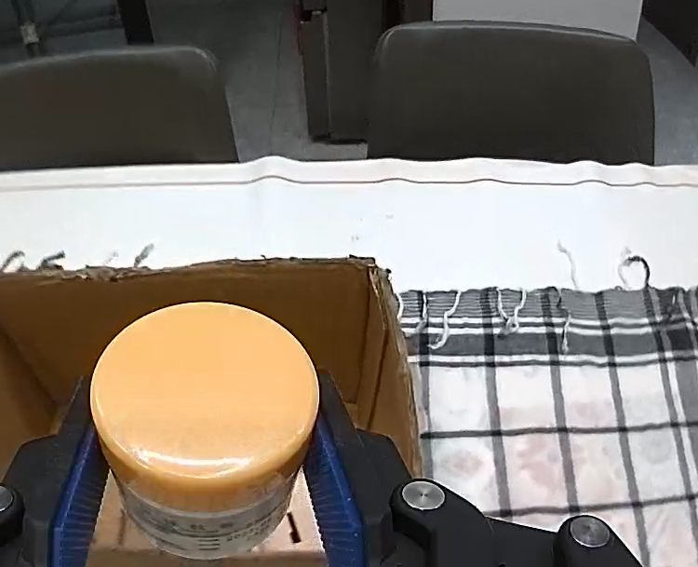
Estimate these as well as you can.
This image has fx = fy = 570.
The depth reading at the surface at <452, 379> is 42.3 cm.
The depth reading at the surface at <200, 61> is 55.0 cm.
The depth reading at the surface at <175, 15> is 264.4 cm.
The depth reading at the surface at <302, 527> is 29.8 cm.
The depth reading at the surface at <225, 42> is 238.8 cm.
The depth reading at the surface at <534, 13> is 128.0 cm.
